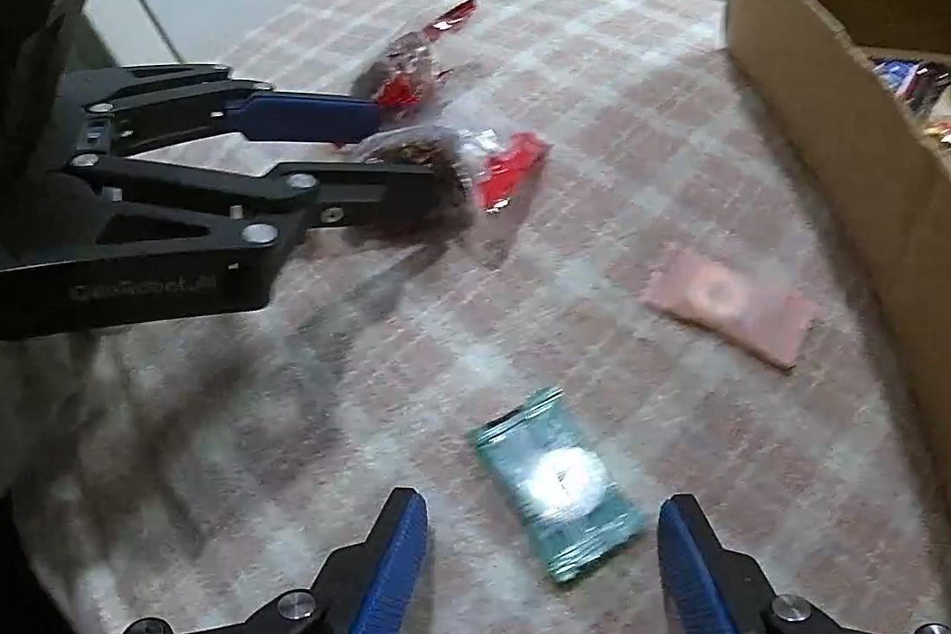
After a quarter turn to the right, which edge would the cardboard box at [848, 134] be closer to, the top or bottom?
Answer: bottom
If a pan meant to centre the cardboard box at [848, 134] went the wrong way, which edge of the view would the cardboard box at [848, 134] drift toward, left or right?
Answer: right
